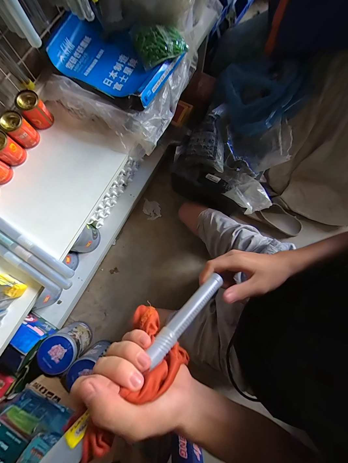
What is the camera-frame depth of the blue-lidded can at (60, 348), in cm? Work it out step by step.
Edge pixels: (86, 324), (40, 370)
True size across the view ≈ 23.0 cm
Size in the image = √((86 - 40)² + (370 - 324)²) = 65 px
Focal length ≈ 190 px
Depth = focal length · true size / size in the image = 190 · 23.0 / 65 = 67.2 cm
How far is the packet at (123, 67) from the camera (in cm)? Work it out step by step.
Edge pixels: (49, 39), (166, 80)
True size across the view ≈ 31.6 cm
Size in the image = √((166 - 49)² + (80 - 39)²) = 124 px
Depth = focal length · true size / size in the image = 190 · 31.6 / 124 = 48.4 cm
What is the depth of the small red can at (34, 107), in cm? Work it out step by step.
Edge pixels: (19, 91), (48, 128)
True size across the view ≈ 11.8 cm
Size in the image = √((48 - 19)² + (128 - 91)²) = 47 px
Depth = focal length · true size / size in the image = 190 · 11.8 / 47 = 47.7 cm
